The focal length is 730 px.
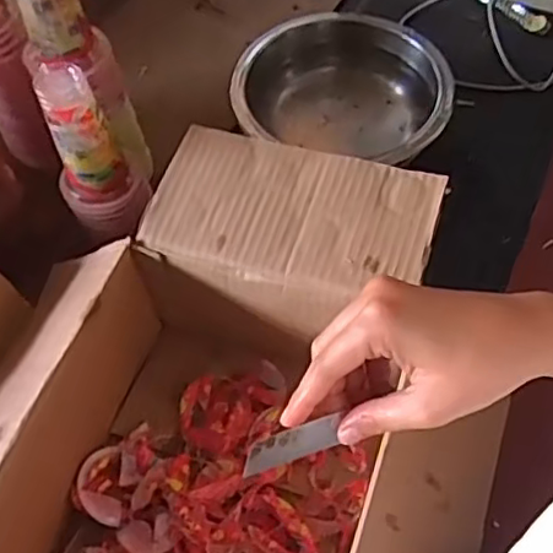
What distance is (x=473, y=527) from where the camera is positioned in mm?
504

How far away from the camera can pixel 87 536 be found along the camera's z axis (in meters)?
0.59

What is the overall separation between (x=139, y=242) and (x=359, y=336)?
1.011 feet

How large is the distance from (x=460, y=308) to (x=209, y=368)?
378 mm

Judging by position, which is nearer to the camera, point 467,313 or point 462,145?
point 467,313

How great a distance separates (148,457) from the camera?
60.8 cm

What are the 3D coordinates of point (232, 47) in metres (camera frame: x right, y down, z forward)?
(-0.052, -0.290, 0.946)

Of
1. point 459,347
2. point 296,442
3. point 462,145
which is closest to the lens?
point 459,347

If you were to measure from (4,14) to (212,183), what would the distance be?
0.26m

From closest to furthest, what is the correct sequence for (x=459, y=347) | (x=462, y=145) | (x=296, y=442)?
(x=459, y=347) → (x=296, y=442) → (x=462, y=145)

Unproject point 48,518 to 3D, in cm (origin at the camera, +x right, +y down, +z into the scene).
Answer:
(-16.7, 18.0, 56.1)

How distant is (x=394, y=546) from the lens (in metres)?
0.46

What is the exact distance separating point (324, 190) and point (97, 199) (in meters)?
0.21

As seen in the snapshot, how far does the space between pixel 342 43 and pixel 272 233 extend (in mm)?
337

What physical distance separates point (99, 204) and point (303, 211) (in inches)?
7.83

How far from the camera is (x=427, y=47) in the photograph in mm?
777

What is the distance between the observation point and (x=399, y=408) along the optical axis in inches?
13.28

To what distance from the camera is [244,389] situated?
0.64 metres

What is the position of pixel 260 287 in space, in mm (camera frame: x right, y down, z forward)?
(-10, 9, 578)

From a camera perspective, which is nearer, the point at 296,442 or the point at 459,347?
the point at 459,347

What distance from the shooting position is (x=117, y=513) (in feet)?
1.92

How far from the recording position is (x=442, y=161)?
2.558 ft
